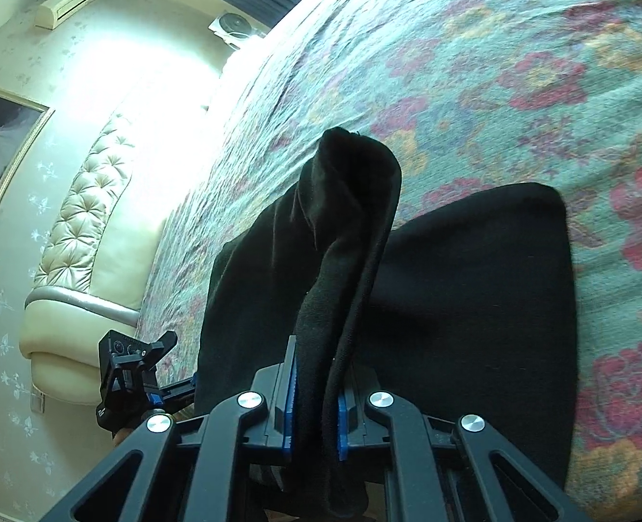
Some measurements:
> Do you think the spot at pixel (x=184, y=82) or the spot at pixel (x=518, y=358) is closer to the camera?
The spot at pixel (x=518, y=358)
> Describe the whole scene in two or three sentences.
A gripper with dark jaws is pinching a piece of black fabric over a bed with a colorful floral cover. Behind it is a tufted cream headboard against a pale patterned wall, with part of a framed item at the left edge. The view is tilted, and bright light washes out part of the background.
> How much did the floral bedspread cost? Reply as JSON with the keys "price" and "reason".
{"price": null, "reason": "The photo does not show what the bedspread cost."}
> Is the spot at pixel (x=177, y=178) in front of the black pants at pixel (x=475, y=294), as seen from the camera?
No
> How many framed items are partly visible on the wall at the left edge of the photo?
Just one.
> In this picture, how far from the camera is the tufted cream headboard at pixel (x=90, y=227)?
109.8 cm
